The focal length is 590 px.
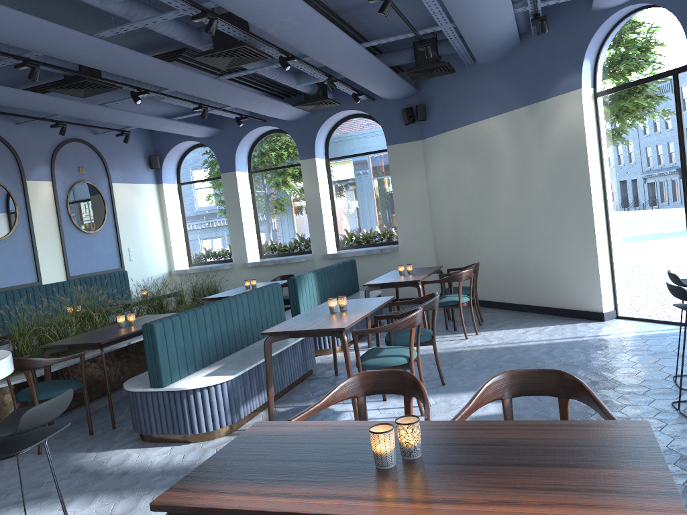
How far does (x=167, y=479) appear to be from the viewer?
3.88 m

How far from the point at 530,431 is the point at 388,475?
53 centimetres

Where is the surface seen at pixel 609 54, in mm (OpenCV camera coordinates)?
(2943, -2245, 6582)

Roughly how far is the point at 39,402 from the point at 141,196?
681 centimetres

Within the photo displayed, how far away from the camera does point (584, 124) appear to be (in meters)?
6.76

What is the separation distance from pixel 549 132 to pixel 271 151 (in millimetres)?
5542

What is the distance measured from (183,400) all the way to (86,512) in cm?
107

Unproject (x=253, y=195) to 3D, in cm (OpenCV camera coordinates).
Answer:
(-172, -119, 1137)

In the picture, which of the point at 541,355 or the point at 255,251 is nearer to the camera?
the point at 541,355

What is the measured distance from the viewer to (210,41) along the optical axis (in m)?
6.33

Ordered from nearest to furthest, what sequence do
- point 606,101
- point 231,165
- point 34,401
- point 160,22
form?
point 34,401 < point 160,22 < point 606,101 < point 231,165

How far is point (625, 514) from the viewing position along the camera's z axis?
1.40m

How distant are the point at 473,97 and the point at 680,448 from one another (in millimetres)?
6028

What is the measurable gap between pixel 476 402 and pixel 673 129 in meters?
4.93

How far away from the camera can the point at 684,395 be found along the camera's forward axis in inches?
165

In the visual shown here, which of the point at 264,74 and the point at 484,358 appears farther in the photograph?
the point at 264,74

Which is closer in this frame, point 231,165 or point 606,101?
point 606,101

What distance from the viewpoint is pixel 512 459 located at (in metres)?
1.78

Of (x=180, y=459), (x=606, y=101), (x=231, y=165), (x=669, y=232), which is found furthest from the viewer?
(x=231, y=165)

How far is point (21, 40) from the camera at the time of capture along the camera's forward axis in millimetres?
5037

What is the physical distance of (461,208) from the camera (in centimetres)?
901

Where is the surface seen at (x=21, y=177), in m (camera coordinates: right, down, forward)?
(-4.62, -1.15, 8.54)

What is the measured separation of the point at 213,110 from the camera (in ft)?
30.3
